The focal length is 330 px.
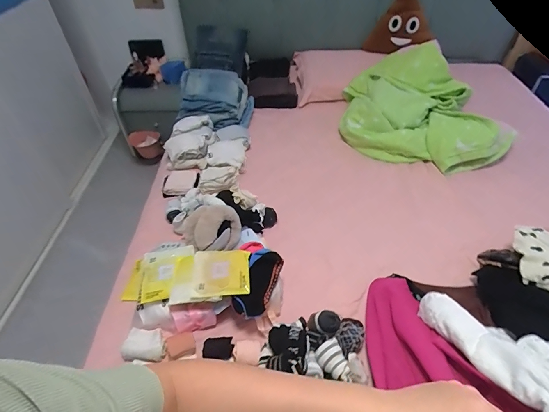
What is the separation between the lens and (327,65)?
1.710m

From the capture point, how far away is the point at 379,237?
3.411 feet

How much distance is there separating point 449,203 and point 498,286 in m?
0.394

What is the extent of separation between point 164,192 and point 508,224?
122.2cm

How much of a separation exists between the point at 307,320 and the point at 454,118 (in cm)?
101.5

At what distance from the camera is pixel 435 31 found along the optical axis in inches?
74.82

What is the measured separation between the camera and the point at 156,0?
1.947m

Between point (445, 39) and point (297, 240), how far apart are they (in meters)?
1.714

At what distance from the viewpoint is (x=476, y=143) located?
48.80 inches

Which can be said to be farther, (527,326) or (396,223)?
(396,223)

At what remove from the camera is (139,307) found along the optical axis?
33.67 inches

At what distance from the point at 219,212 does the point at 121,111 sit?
157.8cm

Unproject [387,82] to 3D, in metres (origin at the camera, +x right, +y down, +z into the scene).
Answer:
(0.484, -0.527, 1.388)

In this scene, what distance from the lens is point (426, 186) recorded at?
1230mm

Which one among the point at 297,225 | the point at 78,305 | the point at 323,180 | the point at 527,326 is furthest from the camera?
the point at 78,305

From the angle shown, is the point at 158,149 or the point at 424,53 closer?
the point at 424,53

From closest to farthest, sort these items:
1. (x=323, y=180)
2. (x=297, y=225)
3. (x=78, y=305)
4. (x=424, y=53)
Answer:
(x=297, y=225) < (x=323, y=180) < (x=424, y=53) < (x=78, y=305)

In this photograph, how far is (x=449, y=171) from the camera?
1.242 metres

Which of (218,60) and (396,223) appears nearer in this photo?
(396,223)

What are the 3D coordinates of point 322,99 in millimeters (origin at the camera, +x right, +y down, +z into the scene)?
(236, -524, 1610)

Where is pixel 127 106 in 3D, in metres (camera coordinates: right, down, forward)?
(-0.906, -0.610, 2.007)

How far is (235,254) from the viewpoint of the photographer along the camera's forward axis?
0.861 m

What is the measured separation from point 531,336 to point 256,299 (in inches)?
24.18
